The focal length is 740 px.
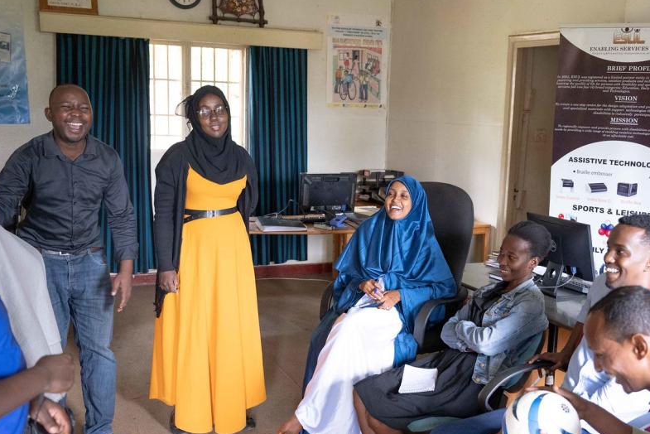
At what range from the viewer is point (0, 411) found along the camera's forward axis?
4.26ft

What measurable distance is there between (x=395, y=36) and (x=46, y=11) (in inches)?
116

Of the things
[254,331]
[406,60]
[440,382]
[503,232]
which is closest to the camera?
[440,382]

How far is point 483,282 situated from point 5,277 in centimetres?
219

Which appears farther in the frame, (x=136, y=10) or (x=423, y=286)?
(x=136, y=10)

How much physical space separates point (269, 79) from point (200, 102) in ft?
10.5

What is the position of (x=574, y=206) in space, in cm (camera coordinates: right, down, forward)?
(153, -6, 446)

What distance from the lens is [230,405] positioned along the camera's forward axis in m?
3.46

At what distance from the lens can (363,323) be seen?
3.07 metres

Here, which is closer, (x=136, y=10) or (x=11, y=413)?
(x=11, y=413)

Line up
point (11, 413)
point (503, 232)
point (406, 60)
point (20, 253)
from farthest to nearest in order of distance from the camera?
point (406, 60)
point (503, 232)
point (20, 253)
point (11, 413)

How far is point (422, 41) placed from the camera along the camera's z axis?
6.34m

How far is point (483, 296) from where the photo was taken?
2.87 meters

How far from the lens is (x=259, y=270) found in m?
6.66

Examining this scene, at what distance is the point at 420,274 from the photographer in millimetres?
3222

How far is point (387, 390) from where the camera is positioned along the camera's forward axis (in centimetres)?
283

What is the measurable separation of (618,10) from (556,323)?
2368 millimetres

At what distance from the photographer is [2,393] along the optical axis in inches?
51.4

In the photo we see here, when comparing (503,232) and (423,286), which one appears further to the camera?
(503,232)

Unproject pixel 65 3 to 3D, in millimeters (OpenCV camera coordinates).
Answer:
(-1955, -1602, 5752)

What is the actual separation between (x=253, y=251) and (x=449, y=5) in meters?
2.66

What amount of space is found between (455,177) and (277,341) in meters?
2.04

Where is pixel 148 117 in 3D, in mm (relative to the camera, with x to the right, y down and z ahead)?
(-1430, -807, 6130)
